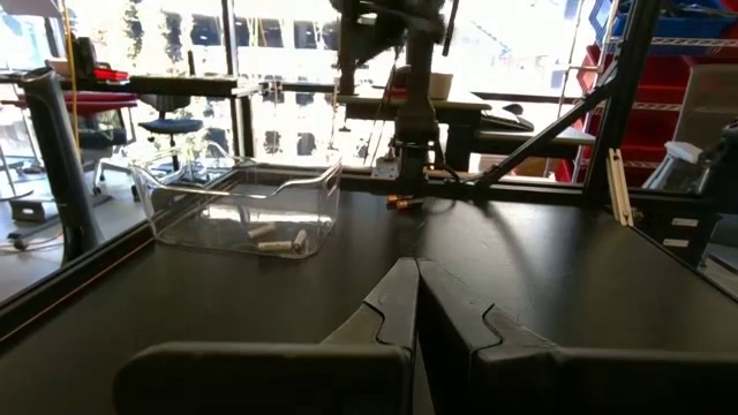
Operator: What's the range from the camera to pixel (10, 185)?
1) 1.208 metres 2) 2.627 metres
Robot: 2
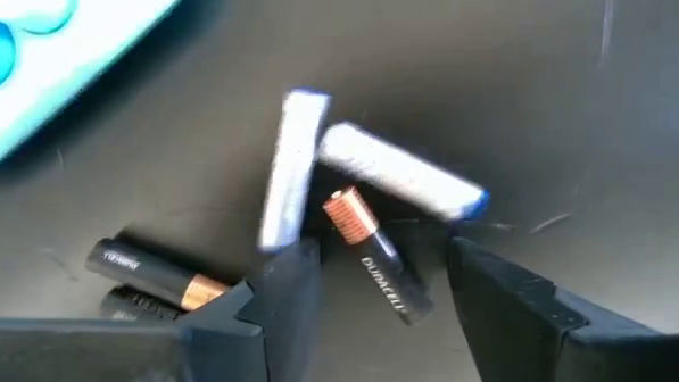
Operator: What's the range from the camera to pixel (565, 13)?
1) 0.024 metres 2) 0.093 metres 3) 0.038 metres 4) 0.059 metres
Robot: 2
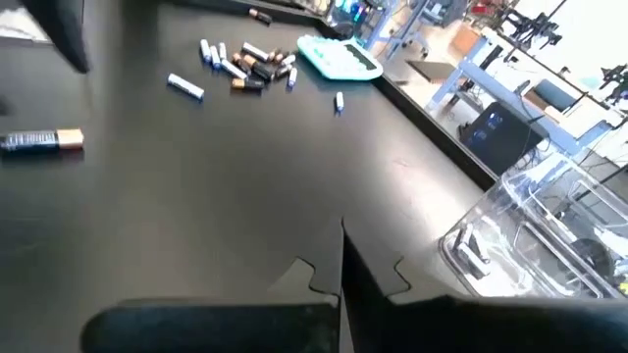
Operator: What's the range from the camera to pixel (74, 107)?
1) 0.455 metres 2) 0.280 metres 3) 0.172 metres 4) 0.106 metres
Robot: 2
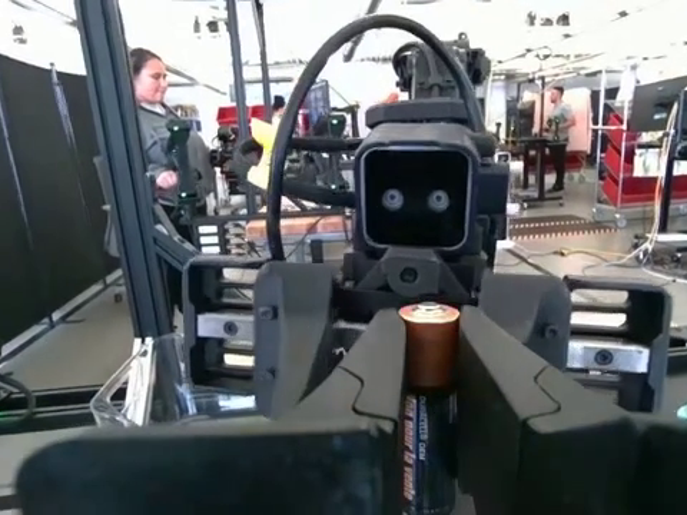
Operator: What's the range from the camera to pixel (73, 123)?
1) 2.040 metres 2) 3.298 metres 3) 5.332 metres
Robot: 2
